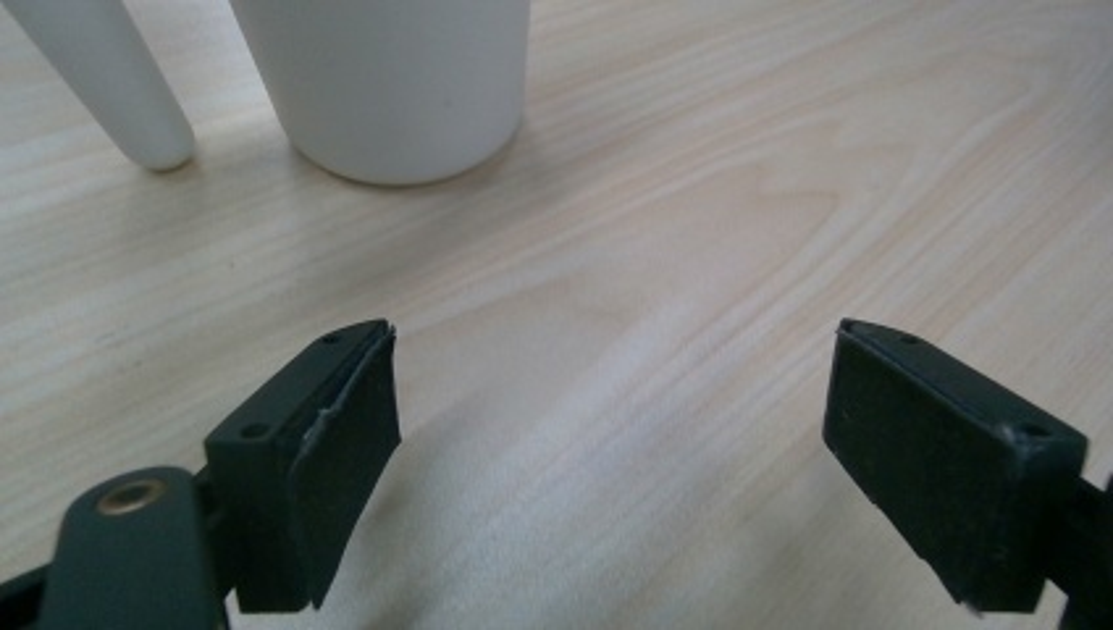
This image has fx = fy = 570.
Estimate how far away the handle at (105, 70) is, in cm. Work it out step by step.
Real size ≈ 2.0 cm
Edges: (76, 95), (143, 41)
Size in the image = √((143 - 76)² + (95 - 41)²) = 86 px
Distance = focal length · real size / size in the image = 570 · 2.0 / 86 = 13.3 cm
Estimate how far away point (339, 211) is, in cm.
15.1
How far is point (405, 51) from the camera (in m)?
0.122
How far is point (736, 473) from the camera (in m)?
0.121
